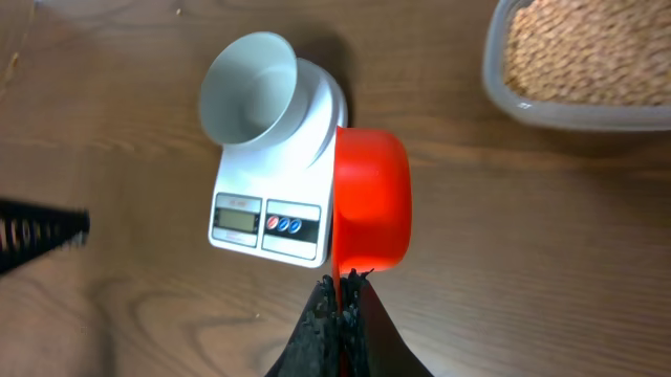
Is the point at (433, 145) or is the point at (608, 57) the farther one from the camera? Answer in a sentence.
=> The point at (433, 145) is further.
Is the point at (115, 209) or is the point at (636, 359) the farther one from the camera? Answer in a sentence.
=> The point at (115, 209) is further.
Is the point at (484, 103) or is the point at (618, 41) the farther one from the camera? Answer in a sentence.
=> The point at (484, 103) is further.
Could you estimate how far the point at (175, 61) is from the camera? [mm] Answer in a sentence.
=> Its depth is about 525 mm.
